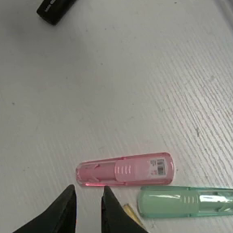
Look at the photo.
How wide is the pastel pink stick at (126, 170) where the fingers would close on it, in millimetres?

Around 24 millimetres.

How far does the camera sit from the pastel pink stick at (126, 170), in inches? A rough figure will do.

Around 11 inches.

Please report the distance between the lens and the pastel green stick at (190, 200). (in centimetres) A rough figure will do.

Around 25 centimetres.

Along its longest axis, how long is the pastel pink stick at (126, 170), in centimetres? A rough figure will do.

Around 9 centimetres.

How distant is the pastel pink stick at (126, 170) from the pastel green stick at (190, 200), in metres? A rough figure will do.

Around 0.06 metres.

